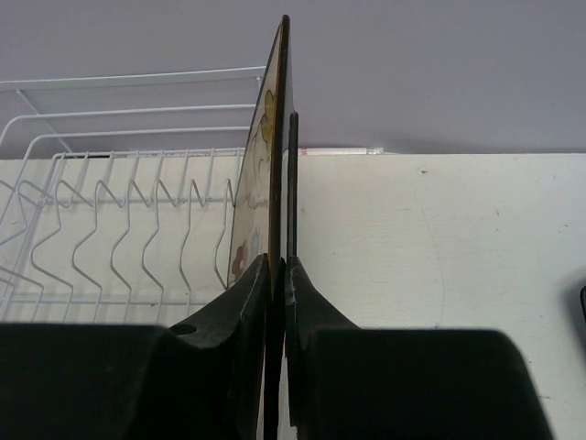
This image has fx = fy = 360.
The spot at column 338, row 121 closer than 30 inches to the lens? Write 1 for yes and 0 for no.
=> 1
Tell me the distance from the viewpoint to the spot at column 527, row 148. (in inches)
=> 14.8
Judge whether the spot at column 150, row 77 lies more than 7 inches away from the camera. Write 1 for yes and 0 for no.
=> 1
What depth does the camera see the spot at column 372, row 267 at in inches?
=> 13.5
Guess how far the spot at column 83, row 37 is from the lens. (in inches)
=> 11.5
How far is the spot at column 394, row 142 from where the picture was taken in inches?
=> 15.3
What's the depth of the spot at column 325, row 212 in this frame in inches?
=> 14.5
